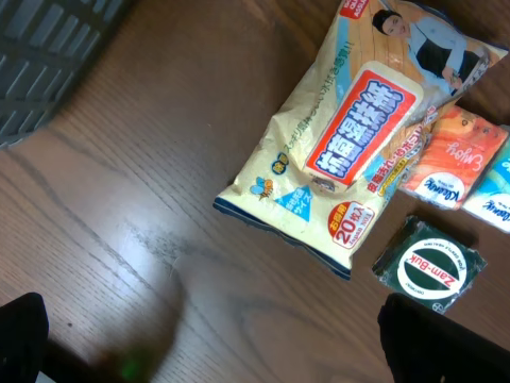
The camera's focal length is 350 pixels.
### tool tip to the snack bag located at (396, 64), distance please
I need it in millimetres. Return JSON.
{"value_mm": 230}

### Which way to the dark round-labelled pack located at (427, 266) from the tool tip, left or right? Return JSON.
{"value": "right"}

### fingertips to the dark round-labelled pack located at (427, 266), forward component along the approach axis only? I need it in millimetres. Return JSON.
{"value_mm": 161}

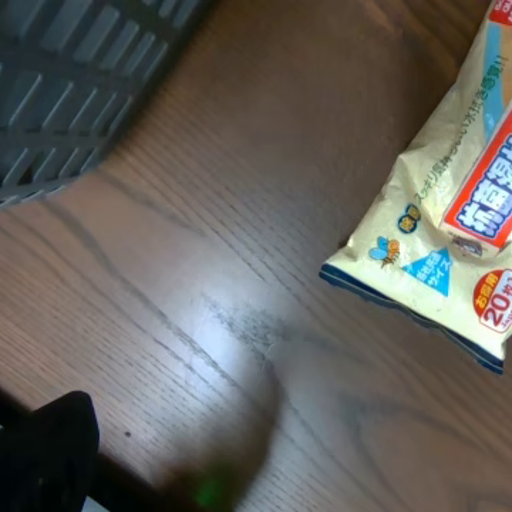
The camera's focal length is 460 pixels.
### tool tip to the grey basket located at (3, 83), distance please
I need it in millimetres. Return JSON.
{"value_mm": 164}

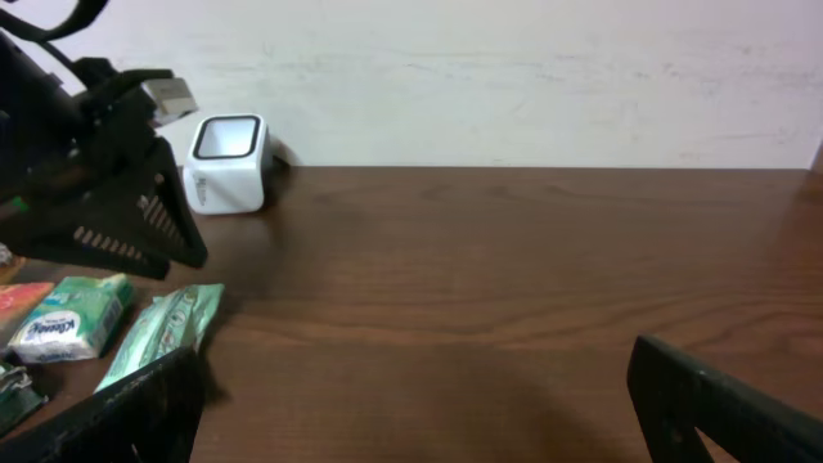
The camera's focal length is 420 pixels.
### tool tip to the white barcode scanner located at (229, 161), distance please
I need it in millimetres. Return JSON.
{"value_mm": 440}

